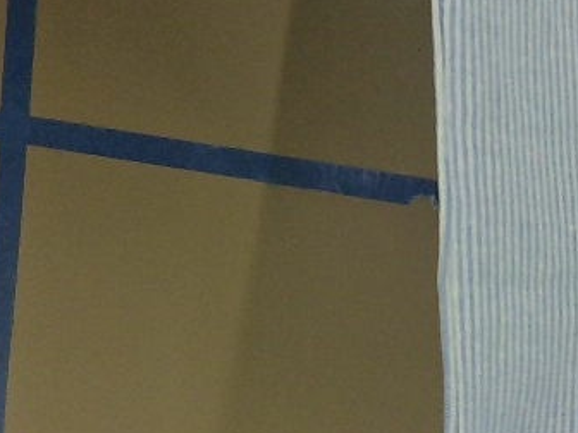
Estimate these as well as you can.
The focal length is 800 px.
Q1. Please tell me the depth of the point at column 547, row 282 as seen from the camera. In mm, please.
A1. 213 millimetres

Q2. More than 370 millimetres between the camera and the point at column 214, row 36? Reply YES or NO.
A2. NO

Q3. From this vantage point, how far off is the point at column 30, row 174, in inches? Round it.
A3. 11 inches

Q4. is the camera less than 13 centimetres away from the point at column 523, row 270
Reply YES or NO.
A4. NO

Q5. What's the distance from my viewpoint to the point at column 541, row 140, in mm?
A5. 222 millimetres

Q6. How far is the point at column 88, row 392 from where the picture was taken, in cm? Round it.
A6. 29 centimetres

